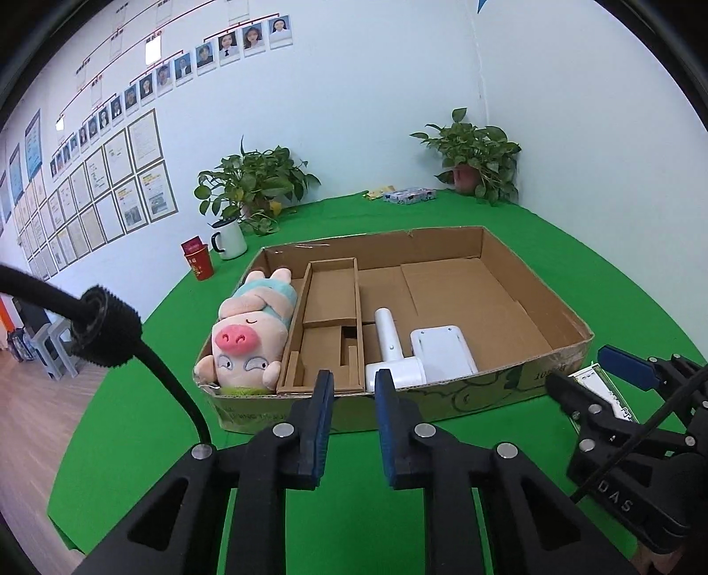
Question: ok so the spot at (300, 235) and the white hair dryer at (392, 350), which one is further away from the camera in this shot
Answer: The spot at (300, 235), by depth.

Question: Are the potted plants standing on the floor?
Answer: No, they're on the green table.

Question: The spot at (582, 305) — depth? No need to be exact.
Answer: It's about 36cm away.

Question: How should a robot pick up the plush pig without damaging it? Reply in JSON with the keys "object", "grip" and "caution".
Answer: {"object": "plush pig", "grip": "close the jaws gently around its soft body", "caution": "avoid pulling on the ears or the headband"}

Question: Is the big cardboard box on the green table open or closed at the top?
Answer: Open at the top

Question: Which one is closer up, the shallow brown cardboard box at (447, 252) or the green tabletop at (146, 425)?
Answer: Should be the green tabletop.

Question: From the camera, how far is the spot at (279, 288)? No need to be exact.
Answer: It's roughly 33cm from the lens.

